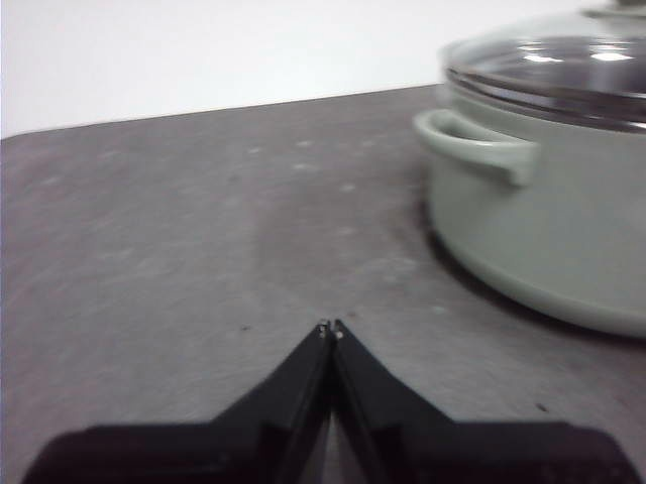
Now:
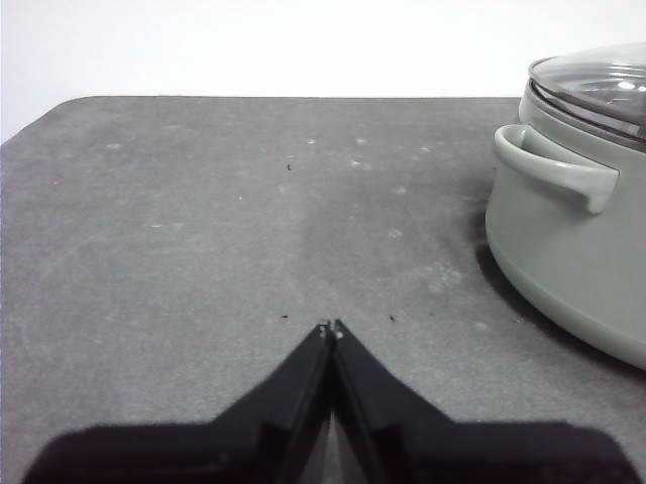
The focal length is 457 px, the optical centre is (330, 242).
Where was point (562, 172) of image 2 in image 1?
[484, 151]
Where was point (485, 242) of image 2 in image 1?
[432, 227]
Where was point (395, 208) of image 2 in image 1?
[344, 205]
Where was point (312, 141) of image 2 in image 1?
[255, 150]
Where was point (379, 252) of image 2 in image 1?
[332, 251]
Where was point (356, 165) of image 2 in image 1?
[301, 168]
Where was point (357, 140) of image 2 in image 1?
[300, 143]
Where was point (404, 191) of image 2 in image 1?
[351, 187]
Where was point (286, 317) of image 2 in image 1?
[246, 329]
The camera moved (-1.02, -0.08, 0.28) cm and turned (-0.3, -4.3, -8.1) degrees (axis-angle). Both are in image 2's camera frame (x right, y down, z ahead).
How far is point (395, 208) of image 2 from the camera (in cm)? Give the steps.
Match in image 1: (344, 205)
Lens distortion: small
Without the rotation = (344, 205) rotated by (0.3, 4.3, 8.1) degrees = (384, 207)
Shift in x = 384 - 395 = -11 px
Pixels from centre = 384 - 330 = 54 px
Depth = (focal length * move right - pixels from centre * move ahead) / shift = (457 * (-1.02) - 54 * 0.28) / (-11) = (-466.14 - 15.12) / (-11) = -481.26 / (-11) = 43.8 cm
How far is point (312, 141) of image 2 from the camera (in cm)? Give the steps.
Match in image 1: (255, 150)
Lens distortion: small
Without the rotation = (255, 150) rotated by (0.3, 4.3, 8.1) degrees = (303, 141)
Shift in x = 303 - 312 = -9 px, too small to triangulate
Depth by eye: about 57.7 cm
